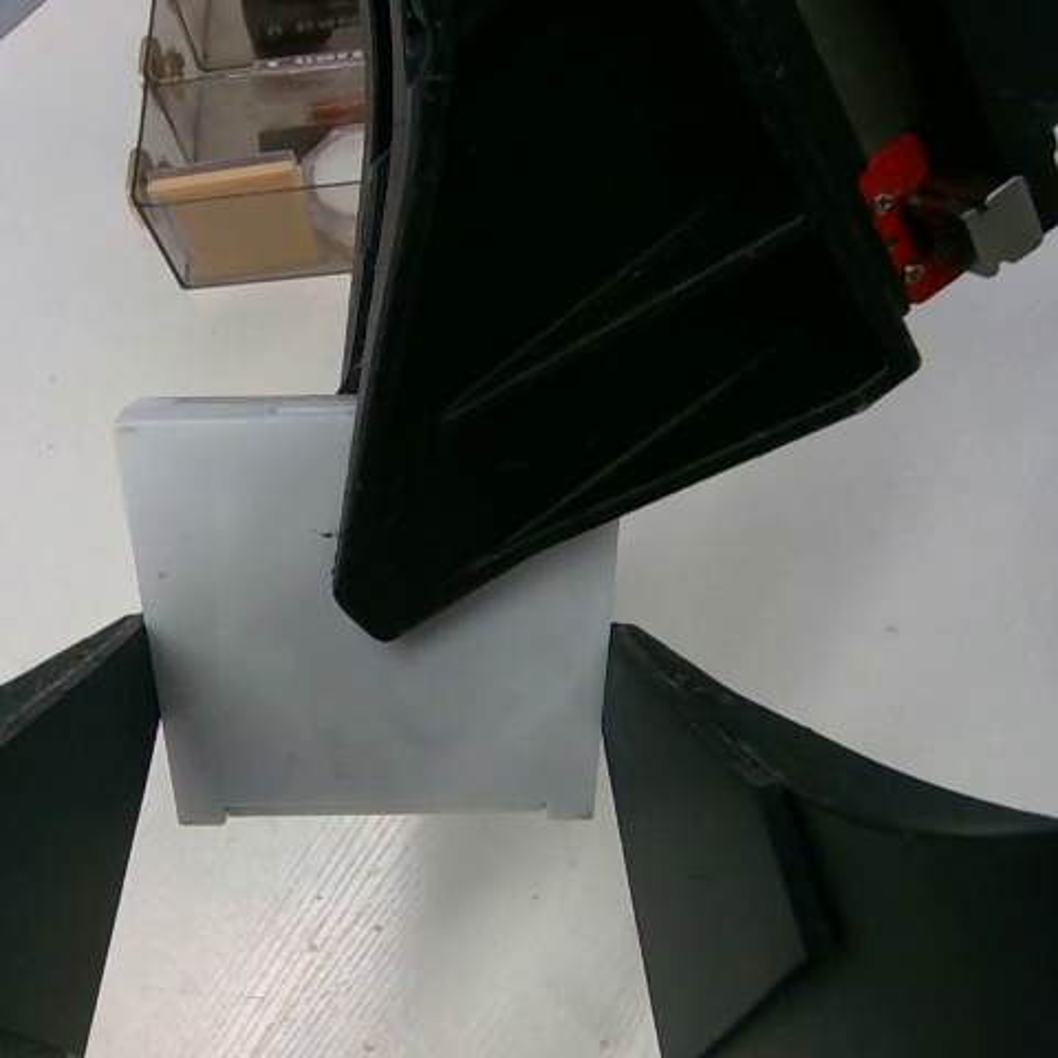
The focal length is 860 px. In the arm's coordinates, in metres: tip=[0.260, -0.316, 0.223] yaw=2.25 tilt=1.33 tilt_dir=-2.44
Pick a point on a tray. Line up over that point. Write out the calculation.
Tray: at (192, 91)
Spot straight below the gripper: (381, 641)
Offset right in the image ≈ -0.135 m
Offset up in the image ≈ 0.384 m
Image right, in the arm's axes = (cos(yaw), sin(yaw)) = (cos(2.25), sin(2.25)) = (-0.628, 0.778)
Image up, in the arm's axes = (-sin(yaw), cos(yaw)) = (-0.778, -0.628)
Move = offset right * image right + offset up * image up = -0.135 * (-0.628, 0.778) + 0.384 * (-0.778, -0.628) = (-0.214, -0.346) m
Target = tip + move = (0.260, -0.316) + (-0.214, -0.346) = (0.046, -0.662) m
Distance to move = sqrt((-0.214)^2 + (-0.346)^2) = 0.407 m
Lined up before moving (within 0.02 m)? 0.407 >= 0.02, so no
